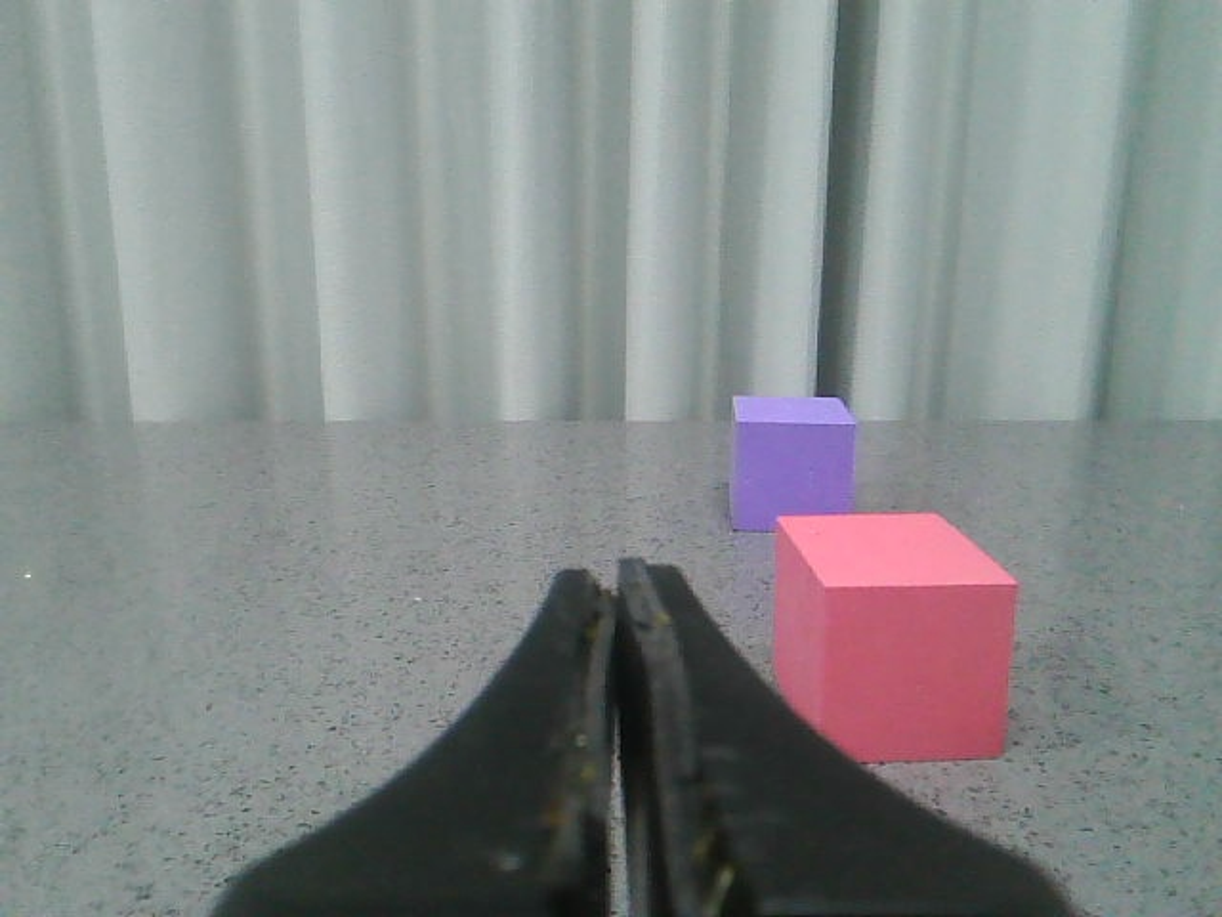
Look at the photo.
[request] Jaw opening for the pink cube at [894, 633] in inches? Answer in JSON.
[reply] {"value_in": 3.1}
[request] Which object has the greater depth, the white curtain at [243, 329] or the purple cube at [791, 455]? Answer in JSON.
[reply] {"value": "white curtain"}
